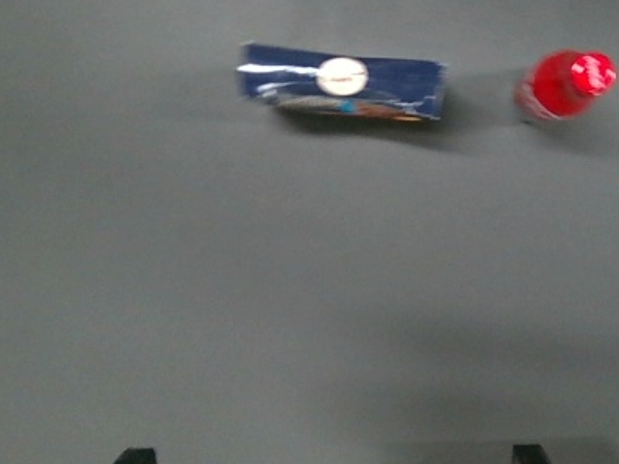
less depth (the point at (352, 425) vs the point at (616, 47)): point at (616, 47)
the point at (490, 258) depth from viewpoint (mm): 536
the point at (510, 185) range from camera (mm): 523
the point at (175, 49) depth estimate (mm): 542
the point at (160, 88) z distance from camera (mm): 549
